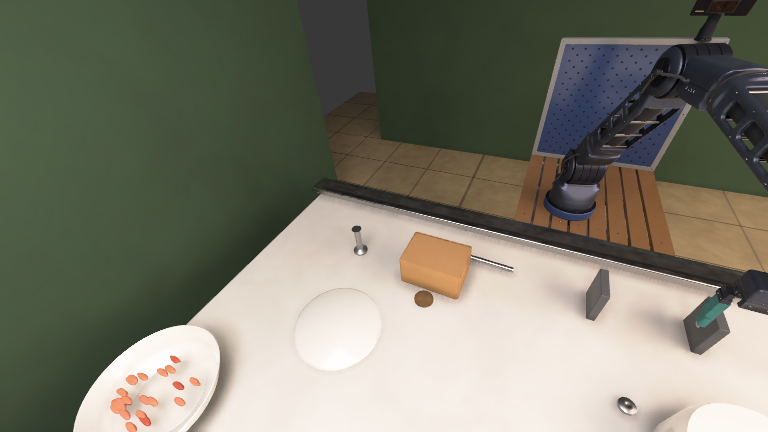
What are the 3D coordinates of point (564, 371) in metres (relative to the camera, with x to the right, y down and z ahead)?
(0.512, 0.441, 0.851)

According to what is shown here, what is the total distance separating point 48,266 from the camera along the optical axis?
114.5 centimetres

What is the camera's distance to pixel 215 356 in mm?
934

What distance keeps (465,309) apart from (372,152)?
2838 mm

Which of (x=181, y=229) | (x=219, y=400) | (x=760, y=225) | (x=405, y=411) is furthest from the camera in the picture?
(x=760, y=225)

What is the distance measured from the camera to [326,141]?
249.0 centimetres

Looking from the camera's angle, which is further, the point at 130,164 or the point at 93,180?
the point at 130,164

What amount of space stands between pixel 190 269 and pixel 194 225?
9.98 inches

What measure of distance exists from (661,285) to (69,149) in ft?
7.157

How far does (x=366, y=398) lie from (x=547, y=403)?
1.593 feet

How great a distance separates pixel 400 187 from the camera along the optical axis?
3018 millimetres

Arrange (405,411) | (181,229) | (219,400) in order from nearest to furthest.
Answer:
(405,411) → (219,400) → (181,229)

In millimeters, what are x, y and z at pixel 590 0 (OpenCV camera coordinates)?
(1523, -1589, 2214)

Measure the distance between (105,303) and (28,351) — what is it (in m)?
0.259

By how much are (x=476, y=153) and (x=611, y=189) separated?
2.046m

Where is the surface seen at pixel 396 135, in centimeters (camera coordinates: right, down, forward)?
(15.5, -99.5, 371.2)

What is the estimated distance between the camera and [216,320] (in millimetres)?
1078

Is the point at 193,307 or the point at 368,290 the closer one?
the point at 368,290

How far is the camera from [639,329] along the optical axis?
0.921 metres

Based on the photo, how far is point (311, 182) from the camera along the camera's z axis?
2440 mm

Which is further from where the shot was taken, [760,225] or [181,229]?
[760,225]

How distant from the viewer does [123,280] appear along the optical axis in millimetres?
1385

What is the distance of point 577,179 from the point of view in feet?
3.902
